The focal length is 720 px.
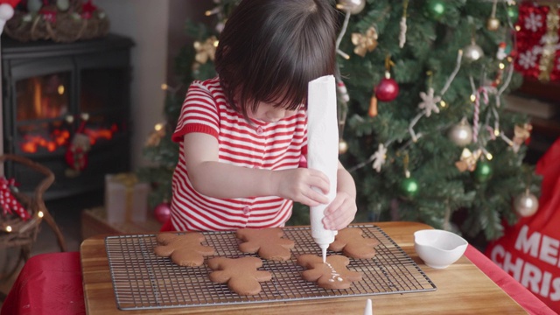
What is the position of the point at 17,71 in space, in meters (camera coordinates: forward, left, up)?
(2.87, 1.05, 0.34)

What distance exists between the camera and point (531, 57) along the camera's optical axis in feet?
8.72

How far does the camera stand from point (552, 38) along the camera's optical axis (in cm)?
258

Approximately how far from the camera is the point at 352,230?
1.43m

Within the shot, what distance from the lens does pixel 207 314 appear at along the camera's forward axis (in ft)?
3.55

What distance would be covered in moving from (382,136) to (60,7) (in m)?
1.53

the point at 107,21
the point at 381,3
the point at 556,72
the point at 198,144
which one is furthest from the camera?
the point at 107,21

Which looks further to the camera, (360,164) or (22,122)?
(22,122)

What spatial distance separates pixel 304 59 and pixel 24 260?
1.43 m

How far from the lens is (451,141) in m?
2.32

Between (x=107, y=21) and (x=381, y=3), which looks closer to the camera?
(x=381, y=3)

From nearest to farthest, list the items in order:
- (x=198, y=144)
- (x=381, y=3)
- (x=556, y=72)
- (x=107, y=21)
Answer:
1. (x=198, y=144)
2. (x=381, y=3)
3. (x=556, y=72)
4. (x=107, y=21)

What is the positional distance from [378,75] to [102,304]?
139 centimetres

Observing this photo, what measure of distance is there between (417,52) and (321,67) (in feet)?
3.46

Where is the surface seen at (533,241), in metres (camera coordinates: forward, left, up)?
(2.38, -0.84, -0.28)

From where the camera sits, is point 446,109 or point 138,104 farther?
point 138,104

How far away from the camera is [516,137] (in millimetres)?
2469

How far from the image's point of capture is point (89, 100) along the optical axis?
3244 mm

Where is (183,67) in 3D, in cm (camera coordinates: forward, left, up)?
(270, 36, 34)

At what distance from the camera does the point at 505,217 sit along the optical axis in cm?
249

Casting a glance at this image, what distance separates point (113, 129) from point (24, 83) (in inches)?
18.5

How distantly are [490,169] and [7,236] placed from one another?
156 cm

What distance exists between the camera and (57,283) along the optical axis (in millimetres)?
1233
